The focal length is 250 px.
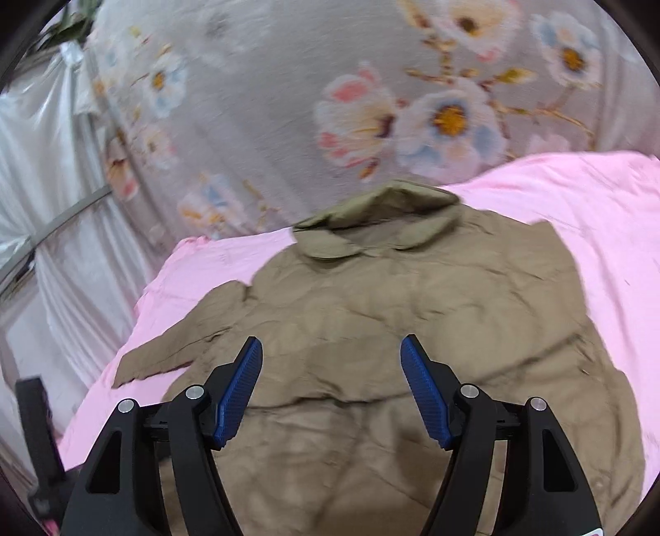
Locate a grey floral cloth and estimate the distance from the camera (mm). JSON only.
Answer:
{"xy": [371, 103], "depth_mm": 389}

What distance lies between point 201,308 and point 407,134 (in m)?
0.53

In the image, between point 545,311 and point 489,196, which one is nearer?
point 545,311

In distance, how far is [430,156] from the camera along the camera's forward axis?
0.45 meters

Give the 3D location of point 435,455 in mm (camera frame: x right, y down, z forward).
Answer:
(69, 119, 129)

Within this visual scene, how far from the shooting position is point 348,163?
0.50 metres

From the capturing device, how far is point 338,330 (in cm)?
28.5

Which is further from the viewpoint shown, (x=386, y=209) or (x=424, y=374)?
(x=386, y=209)

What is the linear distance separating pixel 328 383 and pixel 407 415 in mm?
80

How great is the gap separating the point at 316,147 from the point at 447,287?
1.278 feet

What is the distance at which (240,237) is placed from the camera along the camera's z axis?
697 mm

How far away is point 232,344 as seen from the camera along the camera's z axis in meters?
0.34

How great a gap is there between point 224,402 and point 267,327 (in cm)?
27.7

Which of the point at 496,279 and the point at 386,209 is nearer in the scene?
the point at 496,279

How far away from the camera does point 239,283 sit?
46.1cm

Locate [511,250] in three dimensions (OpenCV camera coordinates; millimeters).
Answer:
(213, -31, 247)

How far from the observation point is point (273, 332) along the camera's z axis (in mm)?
325

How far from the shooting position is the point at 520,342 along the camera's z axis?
0.17 metres

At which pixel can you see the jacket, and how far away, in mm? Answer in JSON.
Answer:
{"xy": [413, 309], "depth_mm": 265}

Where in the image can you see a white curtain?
(62,206)
